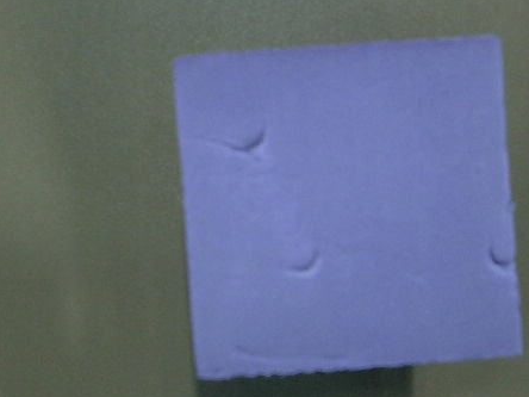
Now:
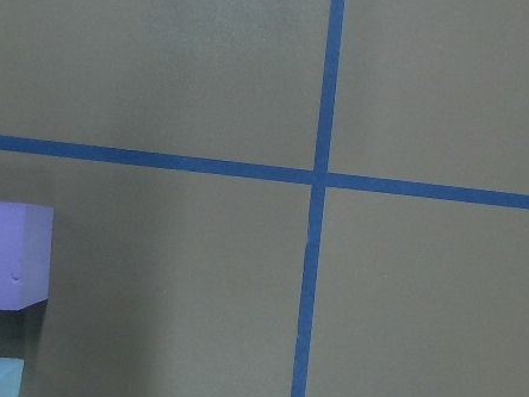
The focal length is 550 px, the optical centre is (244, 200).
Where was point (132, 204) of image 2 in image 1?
out of view
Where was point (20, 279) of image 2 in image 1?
[509, 265]
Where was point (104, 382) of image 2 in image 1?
out of view
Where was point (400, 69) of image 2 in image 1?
out of view
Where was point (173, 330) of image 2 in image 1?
out of view
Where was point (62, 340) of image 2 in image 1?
[460, 383]
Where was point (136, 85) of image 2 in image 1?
out of view
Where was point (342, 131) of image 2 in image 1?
out of view
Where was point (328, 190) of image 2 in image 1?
out of view
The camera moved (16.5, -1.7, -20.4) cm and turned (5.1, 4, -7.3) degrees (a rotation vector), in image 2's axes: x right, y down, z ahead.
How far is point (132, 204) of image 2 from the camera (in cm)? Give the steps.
In image 1: out of view, so can't triangulate
Depth ≈ 37.4 cm
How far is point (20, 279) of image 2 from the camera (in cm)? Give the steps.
In image 1: (509, 265)
Lens distortion: small
With the camera's turn undone = (509, 265) rotated by (-5.1, -4, 7.3) degrees = (454, 343)
Parallax in x = 454 - 20 = 434 px
Pixels from centre = 454 - 244 = 210 px
Depth = (focal length × move right - pixels from centre × move ahead) / parallax = (550 × 16.5 - 210 × (-20.4)) / 434 = (9075 - (-4284)) / 434 = 13359 / 434 = 30.8 cm
